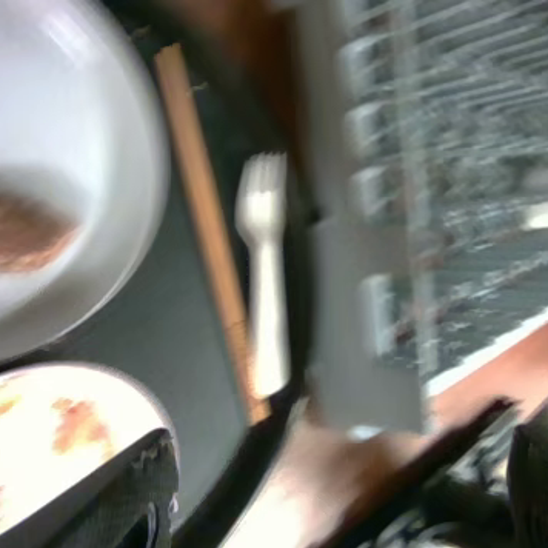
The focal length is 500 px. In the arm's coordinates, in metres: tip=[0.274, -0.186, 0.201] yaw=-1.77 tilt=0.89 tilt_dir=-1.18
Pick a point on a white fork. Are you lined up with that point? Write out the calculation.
White fork: pixel (260, 200)
Going straight down, the gripper lands at: (43, 341)
Offset right in the picture: about 0.132 m
Offset up in the picture: about 0.081 m
Picture right, in the arm's axes = (cos(yaw), sin(yaw)) = (cos(-1.77), sin(-1.77)) = (-0.198, -0.980)
Picture up, in the arm's axes = (-sin(yaw), cos(yaw)) = (0.980, -0.198)
Move = offset right * picture right + offset up * picture up = 0.132 * (-0.198, -0.980) + 0.081 * (0.980, -0.198) = (0.053, -0.145) m
Goal = tip + move = (0.274, -0.186) + (0.053, -0.145) = (0.327, -0.331) m
Length of the move = sqrt(0.053^2 + (-0.145)^2) = 0.154 m
Lined up (within 0.02 m)? 0.154 >= 0.02, so no
